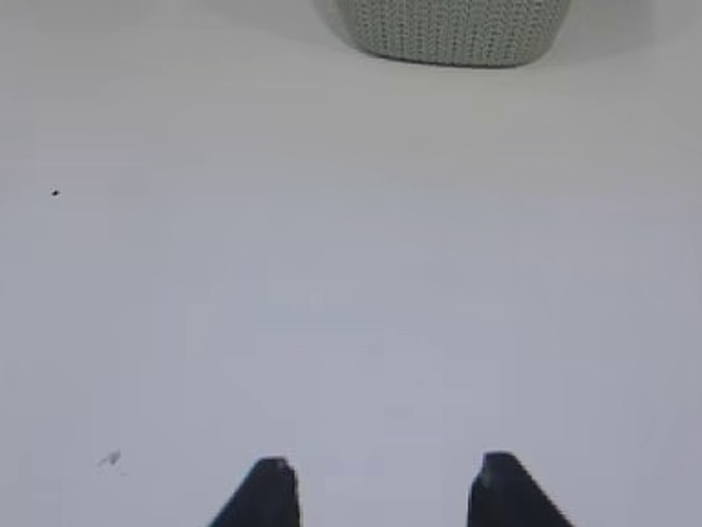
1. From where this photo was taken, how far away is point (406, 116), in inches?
19.6 inches.
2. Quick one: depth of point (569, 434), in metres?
0.369 metres.
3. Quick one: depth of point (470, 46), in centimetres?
51.0 centimetres.
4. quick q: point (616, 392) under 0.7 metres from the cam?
Yes.
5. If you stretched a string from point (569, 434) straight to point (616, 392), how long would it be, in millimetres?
32 millimetres.
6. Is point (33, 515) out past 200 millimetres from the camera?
Yes.
